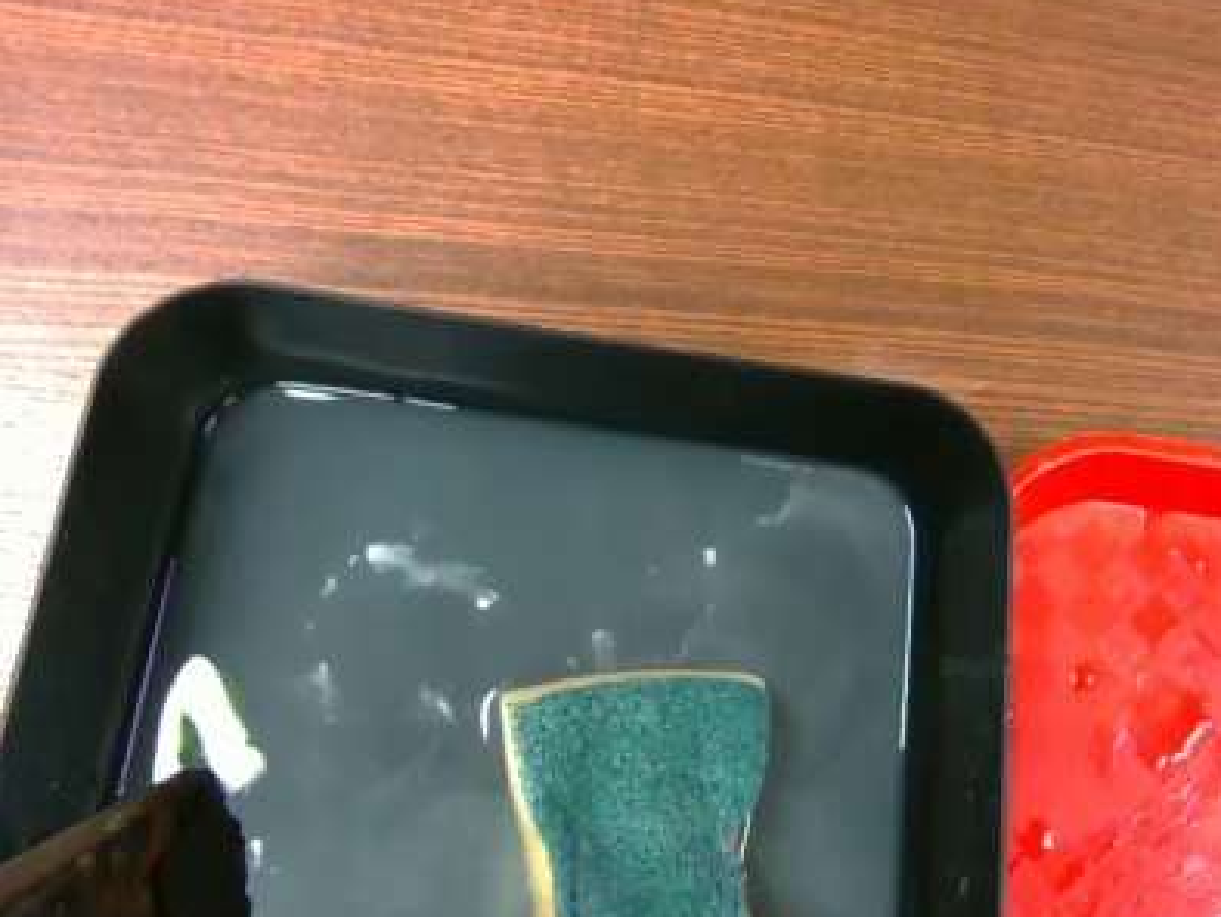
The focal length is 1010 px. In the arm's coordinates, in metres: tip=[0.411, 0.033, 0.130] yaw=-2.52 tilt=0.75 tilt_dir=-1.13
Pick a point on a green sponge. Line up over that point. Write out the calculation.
Green sponge: pixel (633, 745)
Where the gripper would land: (637, 787)
Error right in the picture ≈ -0.001 m
Error up in the picture ≈ 0.008 m
Picture right, in the arm's axes = (cos(yaw), sin(yaw)) = (cos(-2.52), sin(-2.52)) = (-0.813, -0.582)
Picture up, in the arm's axes = (-sin(yaw), cos(yaw)) = (0.582, -0.813)
Move = error right * picture right + error up * picture up = -0.001 * (-0.813, -0.582) + 0.008 * (0.582, -0.813) = (0.005, -0.006) m
Goal = tip + move = (0.411, 0.033) + (0.005, -0.006) = (0.416, 0.027) m
Distance to move = sqrt(0.005^2 + (-0.006)^2) = 0.008 m
Lined up before the move (within 0.02 m)? 0.008 < 0.02, so yes
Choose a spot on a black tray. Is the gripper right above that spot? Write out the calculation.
Black tray: pixel (240, 339)
Where the gripper would land: (637, 787)
Error right in the picture ≈ -0.089 m
Error up in the picture ≈ 0.091 m
Picture right, in the arm's axes = (cos(yaw), sin(yaw)) = (cos(-2.52), sin(-2.52)) = (-0.813, -0.582)
Picture up, in the arm's axes = (-sin(yaw), cos(yaw)) = (0.582, -0.813)
Move = error right * picture right + error up * picture up = -0.089 * (-0.813, -0.582) + 0.091 * (0.582, -0.813) = (0.125, -0.022) m
Goal = tip + move = (0.411, 0.033) + (0.125, -0.022) = (0.536, 0.011) m
Distance to move = sqrt(0.125^2 + (-0.022)^2) = 0.127 m
Lined up (within 0.02 m)? 0.127 >= 0.02, so no
